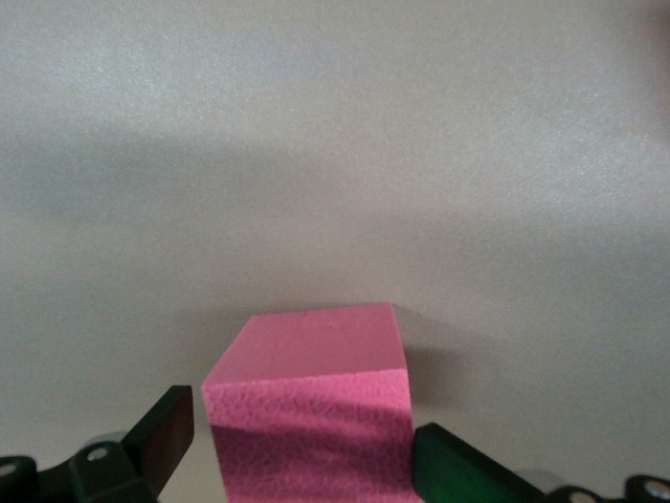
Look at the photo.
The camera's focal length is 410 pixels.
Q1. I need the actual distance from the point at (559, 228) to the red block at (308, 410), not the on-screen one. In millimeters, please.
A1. approx. 116 mm

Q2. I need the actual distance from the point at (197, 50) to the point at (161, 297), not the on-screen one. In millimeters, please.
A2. approx. 100 mm

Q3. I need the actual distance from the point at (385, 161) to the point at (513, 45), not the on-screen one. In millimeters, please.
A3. approx. 60 mm

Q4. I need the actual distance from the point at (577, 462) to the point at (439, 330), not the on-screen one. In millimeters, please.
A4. approx. 87 mm

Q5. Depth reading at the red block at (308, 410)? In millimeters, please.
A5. approx. 113 mm

